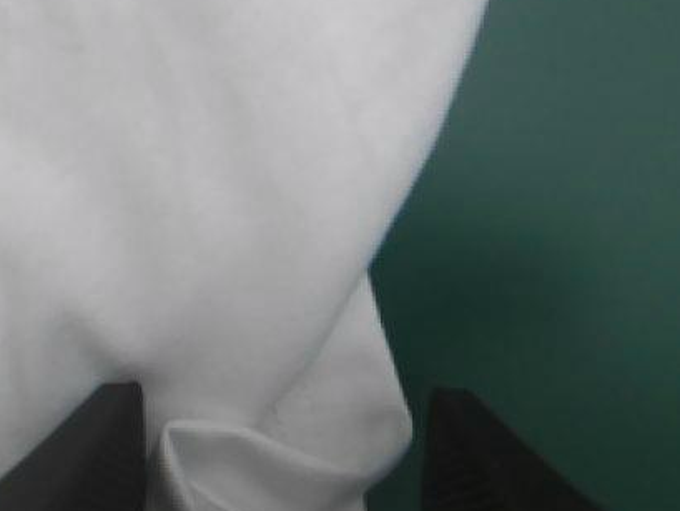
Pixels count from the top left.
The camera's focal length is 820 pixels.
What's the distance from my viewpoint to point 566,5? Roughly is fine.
13 centimetres
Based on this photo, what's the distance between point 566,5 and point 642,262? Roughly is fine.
4 centimetres
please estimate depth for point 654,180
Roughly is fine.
14 centimetres
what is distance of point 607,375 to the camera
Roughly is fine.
14 centimetres
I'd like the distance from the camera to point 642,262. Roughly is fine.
14 centimetres
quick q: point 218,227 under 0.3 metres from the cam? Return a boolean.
true
